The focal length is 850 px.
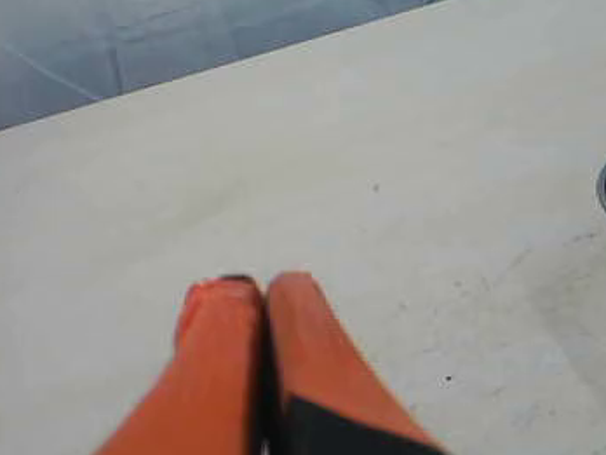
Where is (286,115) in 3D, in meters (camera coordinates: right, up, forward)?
(-0.011, 0.077, 0.591)

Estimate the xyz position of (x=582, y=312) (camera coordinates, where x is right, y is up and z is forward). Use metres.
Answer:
(0.119, -0.035, 0.386)

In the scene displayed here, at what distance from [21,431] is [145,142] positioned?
0.834ft

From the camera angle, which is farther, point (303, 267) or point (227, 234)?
point (227, 234)

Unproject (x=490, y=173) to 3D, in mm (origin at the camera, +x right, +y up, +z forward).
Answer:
(103, 30, 482)

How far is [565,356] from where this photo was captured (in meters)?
0.37

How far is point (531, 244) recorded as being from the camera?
1.403 feet

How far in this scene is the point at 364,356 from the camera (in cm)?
39.5

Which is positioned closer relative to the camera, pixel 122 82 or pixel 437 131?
pixel 437 131

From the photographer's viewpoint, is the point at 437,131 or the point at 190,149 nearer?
the point at 437,131

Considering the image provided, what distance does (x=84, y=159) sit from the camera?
61.2 cm

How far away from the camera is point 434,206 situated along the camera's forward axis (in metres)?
0.47

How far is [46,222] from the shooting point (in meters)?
0.55

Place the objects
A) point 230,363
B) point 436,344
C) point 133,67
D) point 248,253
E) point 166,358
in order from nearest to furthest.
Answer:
1. point 230,363
2. point 436,344
3. point 166,358
4. point 248,253
5. point 133,67

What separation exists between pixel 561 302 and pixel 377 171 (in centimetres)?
15.0

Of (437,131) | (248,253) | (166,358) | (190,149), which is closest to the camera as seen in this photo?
(166,358)

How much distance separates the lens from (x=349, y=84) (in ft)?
1.99

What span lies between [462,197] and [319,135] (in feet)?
0.40

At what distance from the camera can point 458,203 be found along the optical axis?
1.533 ft

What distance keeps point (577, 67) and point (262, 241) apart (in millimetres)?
236

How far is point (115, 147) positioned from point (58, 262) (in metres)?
0.13

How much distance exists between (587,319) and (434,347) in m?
0.07

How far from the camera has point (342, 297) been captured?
1.412 ft
